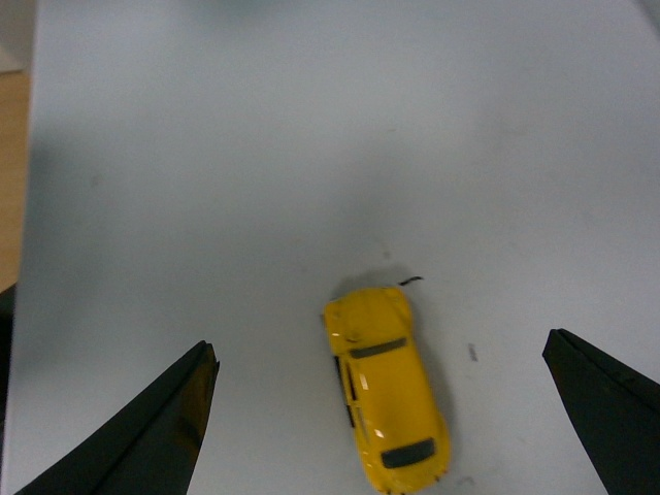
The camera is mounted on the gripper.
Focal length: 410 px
how far left or right do the fingers have to go to be in line with the toy
Answer in millimeters. Tell me briefly. Answer: Best guess: 17 millimetres to the right.
Robot, how far up or down in your own frame do you need to shift to line up with the toy? Answer in millimeters. Answer in a sentence. Answer: You need 81 millimetres down.
